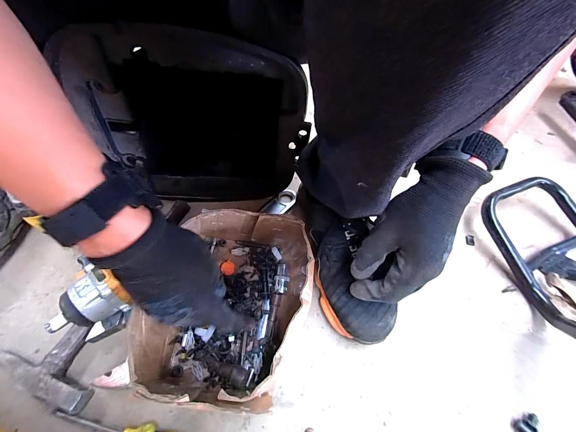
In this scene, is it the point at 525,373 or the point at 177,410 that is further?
the point at 525,373

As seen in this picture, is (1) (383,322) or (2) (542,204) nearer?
(1) (383,322)

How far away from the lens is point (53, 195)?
0.514 ft

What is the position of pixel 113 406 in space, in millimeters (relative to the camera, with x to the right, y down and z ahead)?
(-196, 214, 290)

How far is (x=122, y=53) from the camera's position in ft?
0.948

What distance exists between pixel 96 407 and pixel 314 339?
0.842 ft

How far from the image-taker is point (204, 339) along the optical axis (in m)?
0.312

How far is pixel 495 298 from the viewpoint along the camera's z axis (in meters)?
0.380

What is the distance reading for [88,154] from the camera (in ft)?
0.557

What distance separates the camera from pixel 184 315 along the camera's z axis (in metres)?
0.220

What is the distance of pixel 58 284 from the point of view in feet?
1.197

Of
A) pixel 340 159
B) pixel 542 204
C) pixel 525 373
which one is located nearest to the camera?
pixel 340 159

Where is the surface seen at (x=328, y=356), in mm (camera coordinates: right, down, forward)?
(51, 176, 324)

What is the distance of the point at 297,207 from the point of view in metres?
0.443

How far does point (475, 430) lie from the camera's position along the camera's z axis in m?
0.288

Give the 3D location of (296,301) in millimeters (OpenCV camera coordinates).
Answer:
(11, 111, 336)

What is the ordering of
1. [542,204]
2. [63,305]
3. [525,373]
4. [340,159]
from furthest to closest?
1. [542,204]
2. [525,373]
3. [63,305]
4. [340,159]

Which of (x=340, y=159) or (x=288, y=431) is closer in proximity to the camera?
(x=340, y=159)

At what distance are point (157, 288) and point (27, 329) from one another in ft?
0.894

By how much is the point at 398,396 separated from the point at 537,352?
201 millimetres

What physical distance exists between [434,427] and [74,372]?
1.372 feet

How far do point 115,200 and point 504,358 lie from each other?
0.471 metres

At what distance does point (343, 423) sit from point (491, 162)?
30.6 cm
